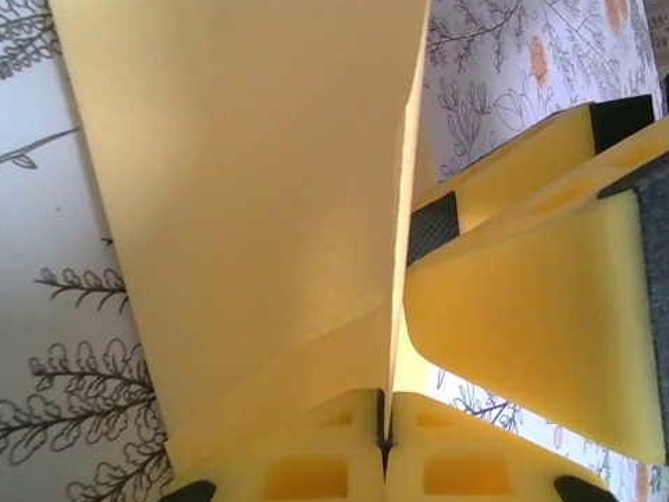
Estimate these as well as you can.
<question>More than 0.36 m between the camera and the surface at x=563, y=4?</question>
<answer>No.</answer>
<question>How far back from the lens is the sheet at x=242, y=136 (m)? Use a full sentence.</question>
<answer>In this image, the depth of the sheet at x=242, y=136 is roughly 0.103 m.</answer>
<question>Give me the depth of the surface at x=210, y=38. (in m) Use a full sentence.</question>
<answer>The range from the camera to the surface at x=210, y=38 is 0.099 m.</answer>
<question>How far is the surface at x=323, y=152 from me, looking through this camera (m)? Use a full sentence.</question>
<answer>The scene depth at the surface at x=323, y=152 is 0.119 m.</answer>
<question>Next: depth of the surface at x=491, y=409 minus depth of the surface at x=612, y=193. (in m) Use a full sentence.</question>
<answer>From the camera, the surface at x=491, y=409 is more distant than the surface at x=612, y=193 by 0.107 m.</answer>
